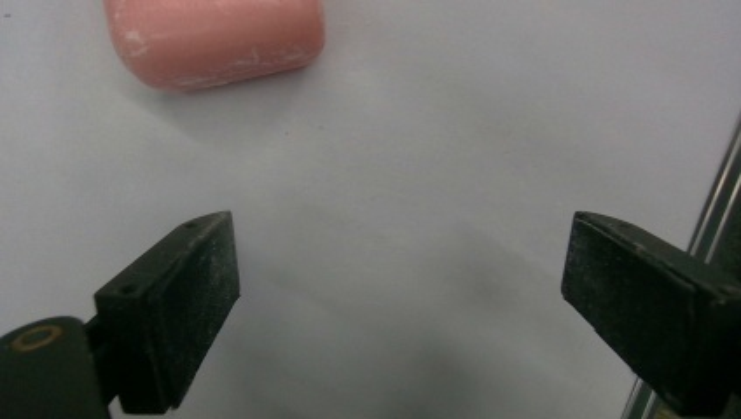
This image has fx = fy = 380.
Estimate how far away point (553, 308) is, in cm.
12.1
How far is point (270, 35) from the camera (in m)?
0.094
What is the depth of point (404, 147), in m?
0.119
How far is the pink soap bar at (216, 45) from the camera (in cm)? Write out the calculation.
Physical span ≈ 5.0 cm
Endpoints: (114, 45), (322, 45)
Apparent span = 322 − 114 = 208 px
Depth = focal length × physical span ÷ apparent span = 380 × 5.0 ÷ 208 = 9.1 cm
